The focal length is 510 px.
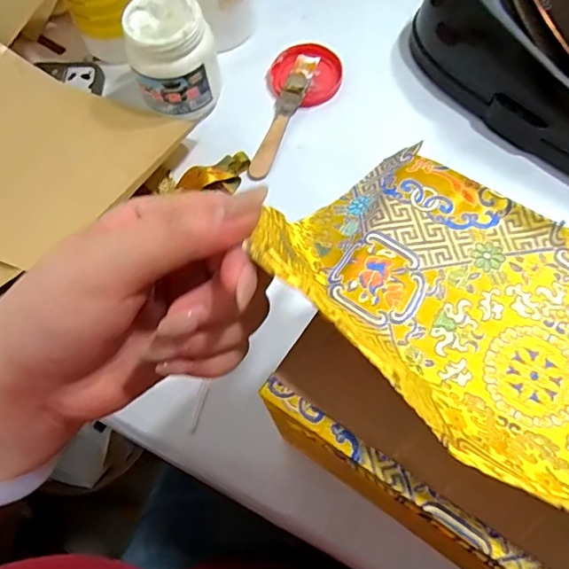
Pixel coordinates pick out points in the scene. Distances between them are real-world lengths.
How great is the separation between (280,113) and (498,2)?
0.674ft

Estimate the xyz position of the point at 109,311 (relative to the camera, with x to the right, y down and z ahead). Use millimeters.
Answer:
(-64, 10, 186)

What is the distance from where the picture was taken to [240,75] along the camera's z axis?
512 mm

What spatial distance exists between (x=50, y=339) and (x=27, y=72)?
408mm

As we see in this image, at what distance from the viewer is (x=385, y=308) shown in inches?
8.93

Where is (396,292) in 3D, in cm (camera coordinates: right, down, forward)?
(5.1, 0.3, 23.0)

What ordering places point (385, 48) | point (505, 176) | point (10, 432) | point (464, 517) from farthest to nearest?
point (385, 48) → point (505, 176) → point (10, 432) → point (464, 517)

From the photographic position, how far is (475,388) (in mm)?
212

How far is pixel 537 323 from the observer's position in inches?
8.71

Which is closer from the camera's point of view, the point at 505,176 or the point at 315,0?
the point at 505,176

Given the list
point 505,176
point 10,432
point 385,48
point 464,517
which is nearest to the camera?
point 464,517

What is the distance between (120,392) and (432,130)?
0.382m

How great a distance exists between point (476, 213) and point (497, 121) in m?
0.268

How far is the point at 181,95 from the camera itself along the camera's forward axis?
1.497 ft

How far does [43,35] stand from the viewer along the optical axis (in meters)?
0.553

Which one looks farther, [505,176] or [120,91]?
[120,91]

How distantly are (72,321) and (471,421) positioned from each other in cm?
15.5

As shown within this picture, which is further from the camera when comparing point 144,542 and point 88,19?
point 144,542

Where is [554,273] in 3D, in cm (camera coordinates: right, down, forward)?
(12.2, -0.5, 22.9)

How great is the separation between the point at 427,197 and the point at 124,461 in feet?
2.448

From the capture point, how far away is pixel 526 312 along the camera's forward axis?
22.3 centimetres

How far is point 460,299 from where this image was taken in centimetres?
22.7

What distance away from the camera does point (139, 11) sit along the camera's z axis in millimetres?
436
